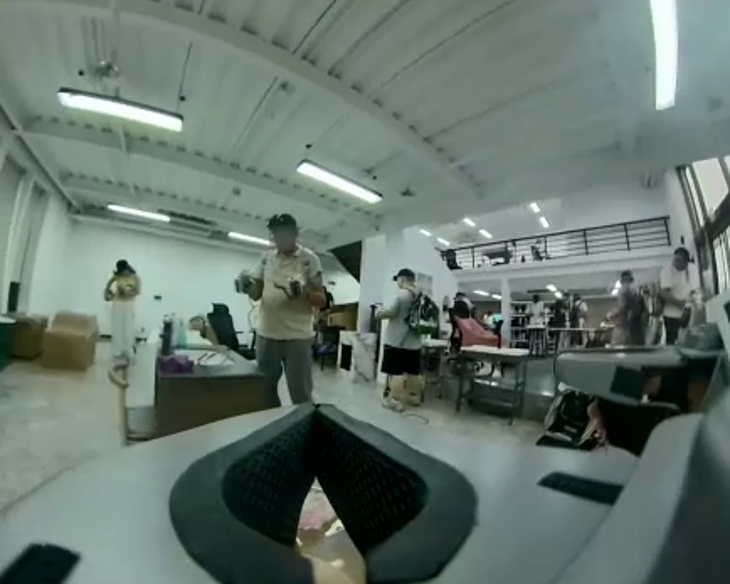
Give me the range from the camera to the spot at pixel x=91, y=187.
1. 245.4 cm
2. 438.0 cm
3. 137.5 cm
1.
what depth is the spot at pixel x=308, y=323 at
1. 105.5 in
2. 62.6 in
2.
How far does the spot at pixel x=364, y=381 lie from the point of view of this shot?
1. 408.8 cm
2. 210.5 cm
1.
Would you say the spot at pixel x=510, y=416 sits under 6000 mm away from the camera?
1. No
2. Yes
2.
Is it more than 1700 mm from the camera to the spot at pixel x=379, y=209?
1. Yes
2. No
1.
